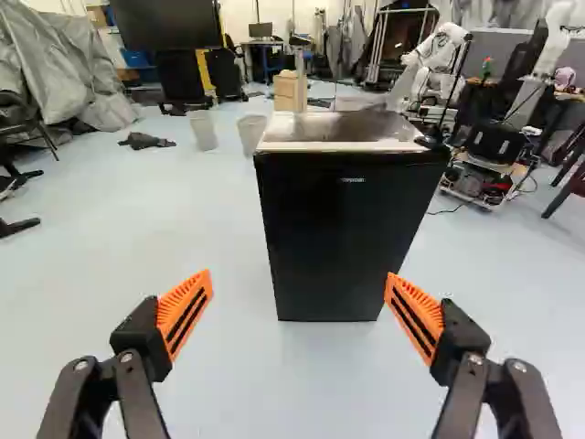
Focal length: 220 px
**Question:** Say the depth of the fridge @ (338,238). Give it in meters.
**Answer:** 0.665 m.

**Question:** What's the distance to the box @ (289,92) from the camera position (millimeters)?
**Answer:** About 3385 mm.

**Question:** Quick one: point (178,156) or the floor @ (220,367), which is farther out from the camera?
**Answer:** I think point (178,156).

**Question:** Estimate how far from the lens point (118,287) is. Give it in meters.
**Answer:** Somewhere near 1.134 m.

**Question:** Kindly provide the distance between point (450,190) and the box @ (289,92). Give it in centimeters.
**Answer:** They're about 281.2 cm apart.

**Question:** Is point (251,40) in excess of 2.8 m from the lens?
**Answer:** Yes

